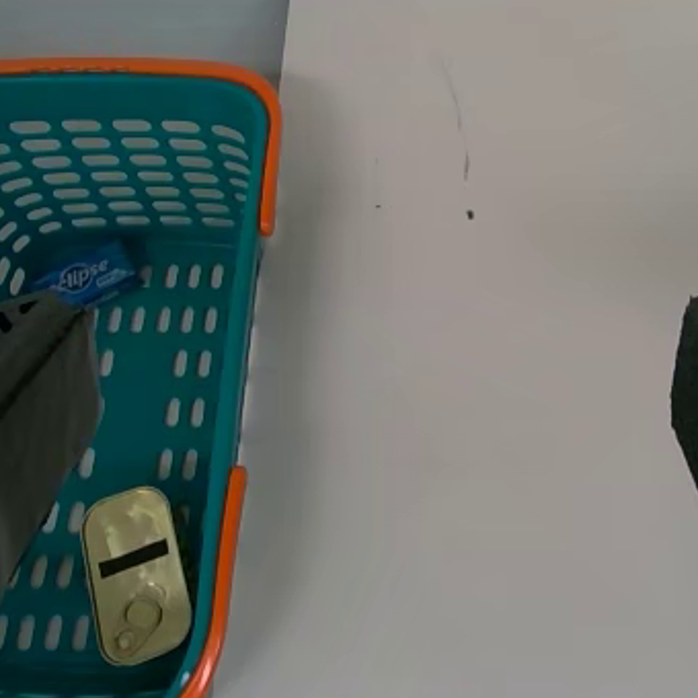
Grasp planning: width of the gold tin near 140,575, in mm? around 57 mm
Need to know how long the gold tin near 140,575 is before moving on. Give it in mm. around 99 mm
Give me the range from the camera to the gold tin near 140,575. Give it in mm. around 486 mm
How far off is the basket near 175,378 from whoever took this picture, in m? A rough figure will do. around 0.59 m
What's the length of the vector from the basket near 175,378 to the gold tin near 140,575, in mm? around 150 mm
